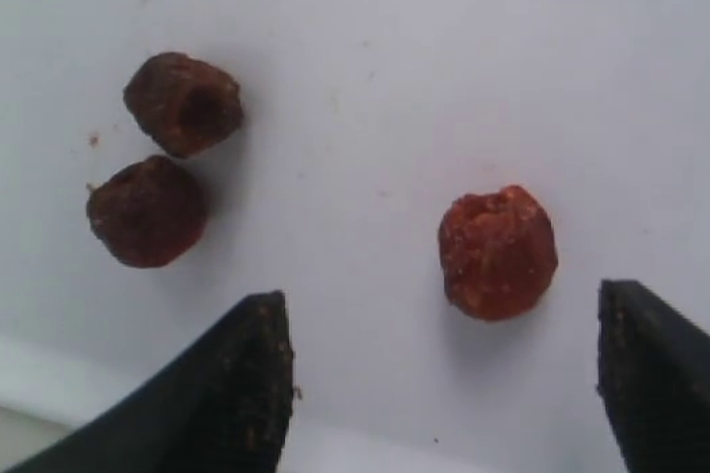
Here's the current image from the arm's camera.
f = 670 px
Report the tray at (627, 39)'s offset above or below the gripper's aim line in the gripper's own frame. Up 46 mm
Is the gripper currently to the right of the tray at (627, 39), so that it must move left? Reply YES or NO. NO
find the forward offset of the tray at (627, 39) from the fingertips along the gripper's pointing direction Approximately 40 mm
